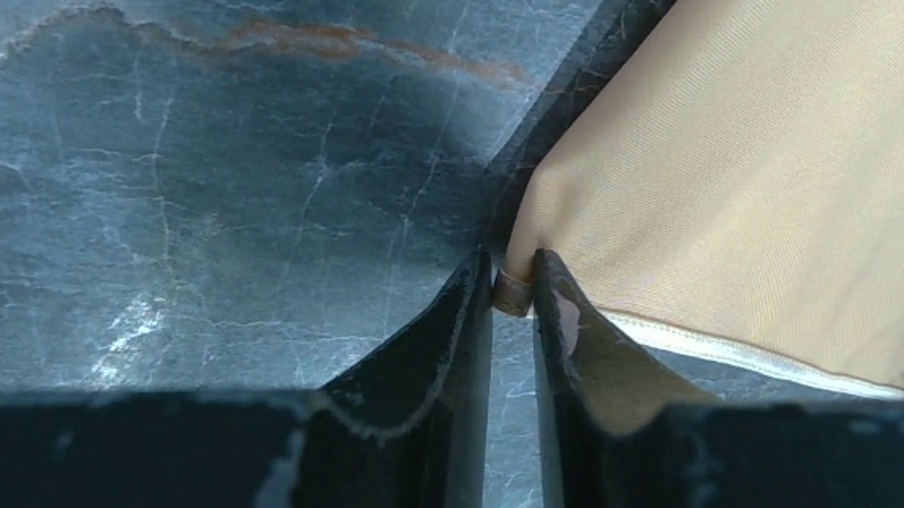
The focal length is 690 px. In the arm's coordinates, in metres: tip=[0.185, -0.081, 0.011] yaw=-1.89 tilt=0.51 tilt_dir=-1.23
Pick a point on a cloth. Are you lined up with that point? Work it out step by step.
Cloth: at (887, 109)
Going straight down, the gripper lands at: (506, 262)
Error right in the picture ≈ 0.115 m
Error up in the picture ≈ 0.012 m
Picture right, in the arm's axes = (cos(yaw), sin(yaw)) = (cos(-1.89), sin(-1.89)) = (-0.314, -0.949)
Picture up, in the arm's axes = (-sin(yaw), cos(yaw)) = (0.949, -0.314)
Move = error right × picture right + error up × picture up = 0.115 × (-0.314, -0.949) + 0.012 × (0.949, -0.314) = (-0.025, -0.113) m
Target = tip + move = (0.185, -0.081) + (-0.025, -0.113) = (0.160, -0.194) m
Length of the move = √((-0.025)² + (-0.113)²) = 0.116 m
Lined up (within 0.02 m)? 0.116 ≥ 0.02, so no
